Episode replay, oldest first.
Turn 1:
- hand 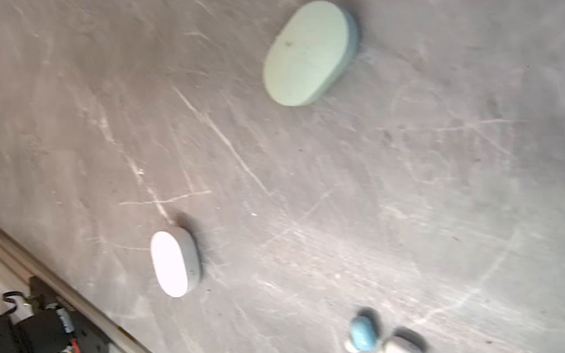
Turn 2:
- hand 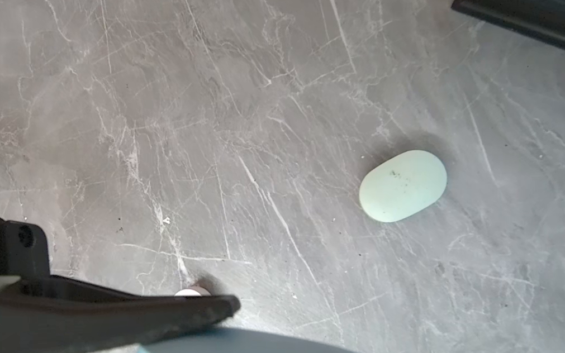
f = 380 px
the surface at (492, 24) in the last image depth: 32.1 cm
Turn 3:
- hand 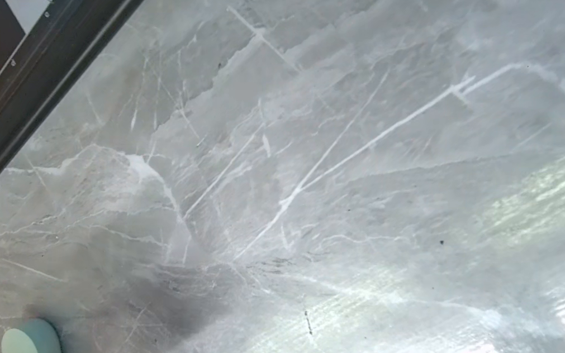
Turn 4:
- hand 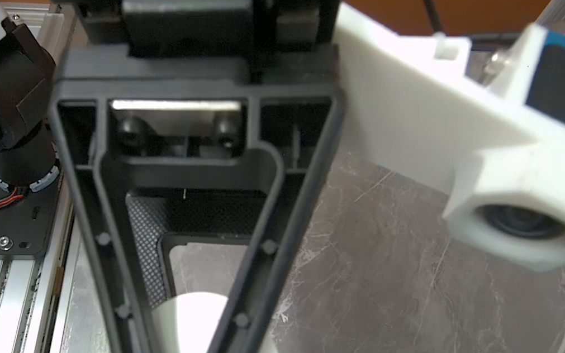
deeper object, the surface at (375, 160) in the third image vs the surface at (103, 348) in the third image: the surface at (103, 348) in the third image
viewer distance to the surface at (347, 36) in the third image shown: 19.5 cm
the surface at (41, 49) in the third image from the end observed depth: 39.1 cm
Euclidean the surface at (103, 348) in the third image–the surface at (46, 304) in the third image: 5.8 cm
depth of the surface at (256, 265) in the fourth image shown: 7.6 cm
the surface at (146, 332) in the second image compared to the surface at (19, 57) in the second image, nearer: the surface at (146, 332) in the second image
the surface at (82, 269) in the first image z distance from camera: 44.9 cm
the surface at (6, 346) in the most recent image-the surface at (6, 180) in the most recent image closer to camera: the surface at (6, 346) in the most recent image
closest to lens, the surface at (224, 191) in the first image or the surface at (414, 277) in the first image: the surface at (414, 277) in the first image
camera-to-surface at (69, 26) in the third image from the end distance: 38.7 cm
